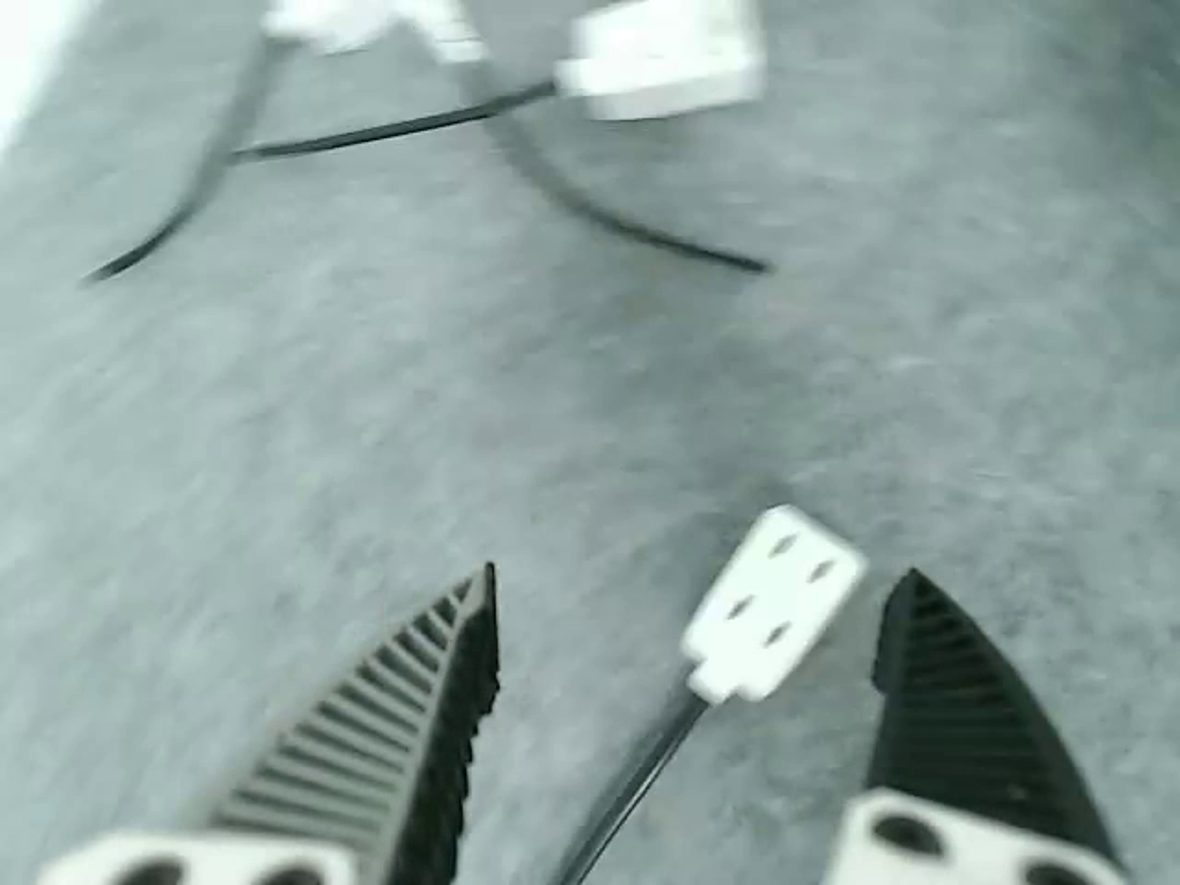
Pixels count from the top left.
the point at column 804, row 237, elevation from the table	0 millimetres
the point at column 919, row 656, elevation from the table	152 millimetres
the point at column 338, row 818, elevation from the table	188 millimetres
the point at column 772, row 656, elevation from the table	19 millimetres
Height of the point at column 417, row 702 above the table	173 millimetres
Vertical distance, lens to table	262 millimetres
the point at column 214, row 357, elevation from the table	0 millimetres
